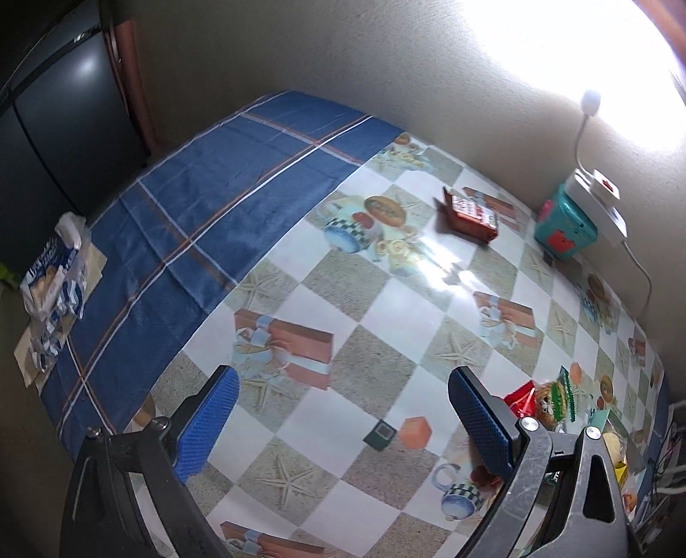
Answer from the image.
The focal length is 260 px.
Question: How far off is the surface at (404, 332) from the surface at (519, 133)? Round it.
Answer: 33cm

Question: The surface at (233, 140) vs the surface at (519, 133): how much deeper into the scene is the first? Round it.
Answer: 7cm

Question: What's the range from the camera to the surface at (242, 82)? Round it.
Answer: 45cm

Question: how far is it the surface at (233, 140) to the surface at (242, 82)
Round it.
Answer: 31cm

